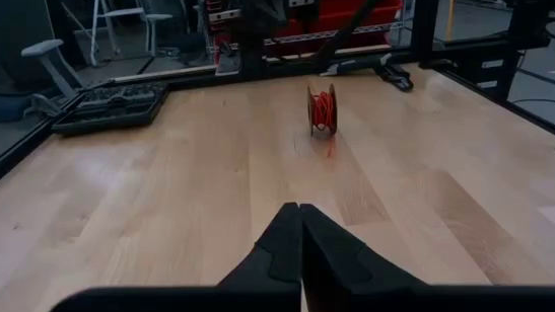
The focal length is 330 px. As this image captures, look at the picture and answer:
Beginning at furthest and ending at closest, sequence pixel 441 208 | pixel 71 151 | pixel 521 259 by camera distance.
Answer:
pixel 71 151, pixel 441 208, pixel 521 259

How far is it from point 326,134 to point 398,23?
1.819 m

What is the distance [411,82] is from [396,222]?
1.196ft

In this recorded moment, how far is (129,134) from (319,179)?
337mm

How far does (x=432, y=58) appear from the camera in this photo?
0.709 meters

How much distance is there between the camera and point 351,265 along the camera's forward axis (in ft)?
0.215

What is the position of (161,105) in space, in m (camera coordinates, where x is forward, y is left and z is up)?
(0.631, 0.224, 0.097)

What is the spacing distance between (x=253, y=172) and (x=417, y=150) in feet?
0.672

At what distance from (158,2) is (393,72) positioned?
10.149 feet

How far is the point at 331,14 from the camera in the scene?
1.917 m

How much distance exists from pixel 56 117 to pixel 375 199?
0.560 metres

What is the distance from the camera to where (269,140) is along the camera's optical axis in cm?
46.9

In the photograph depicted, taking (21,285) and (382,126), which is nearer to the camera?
(21,285)

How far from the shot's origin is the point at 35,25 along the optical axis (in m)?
1.773

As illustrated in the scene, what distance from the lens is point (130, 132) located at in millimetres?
541

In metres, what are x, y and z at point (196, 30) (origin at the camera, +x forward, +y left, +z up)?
(3.232, 0.801, 1.233)

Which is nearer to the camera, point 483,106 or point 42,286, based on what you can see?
point 42,286

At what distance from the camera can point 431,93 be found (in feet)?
1.847

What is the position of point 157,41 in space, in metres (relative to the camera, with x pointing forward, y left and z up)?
(3.108, 1.139, 1.093)

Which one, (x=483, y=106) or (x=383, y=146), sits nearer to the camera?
(x=383, y=146)

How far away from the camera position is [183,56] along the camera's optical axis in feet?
10.434

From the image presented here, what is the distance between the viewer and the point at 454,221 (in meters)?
0.298

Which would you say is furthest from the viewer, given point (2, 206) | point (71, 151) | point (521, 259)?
point (71, 151)
